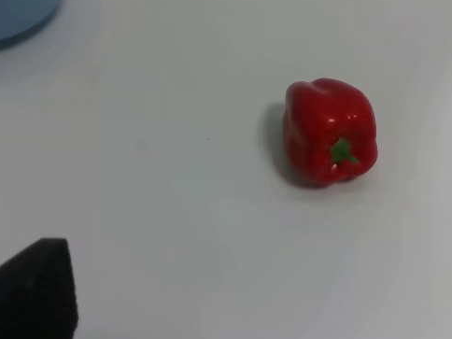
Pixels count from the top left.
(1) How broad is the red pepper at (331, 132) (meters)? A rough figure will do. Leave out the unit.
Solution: 0.07
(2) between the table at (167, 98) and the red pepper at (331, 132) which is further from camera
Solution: table
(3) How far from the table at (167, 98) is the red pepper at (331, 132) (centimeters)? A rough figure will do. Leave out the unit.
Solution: 17
